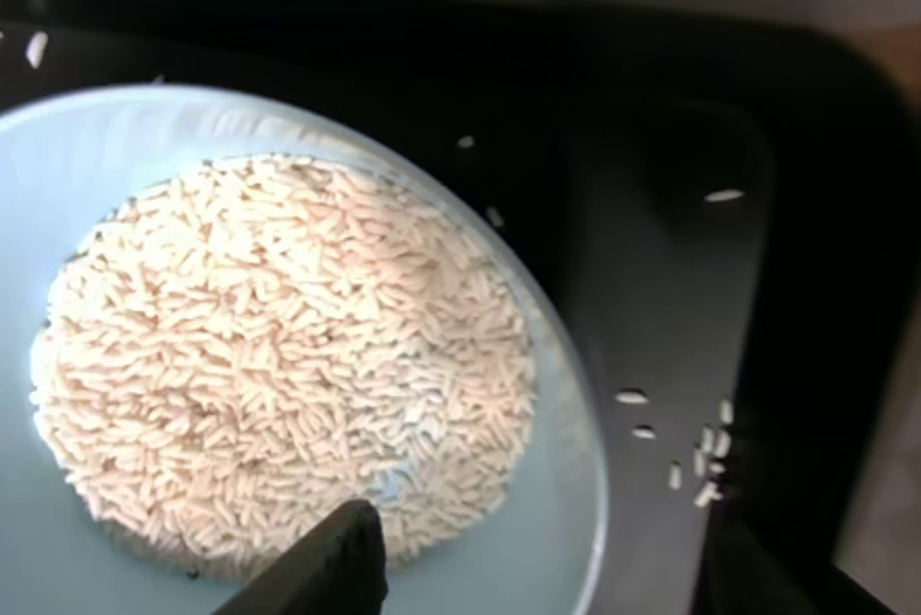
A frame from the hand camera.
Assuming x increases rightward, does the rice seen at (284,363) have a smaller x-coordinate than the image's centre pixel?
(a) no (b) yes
(b)
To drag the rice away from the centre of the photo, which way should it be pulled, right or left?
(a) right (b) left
(b)
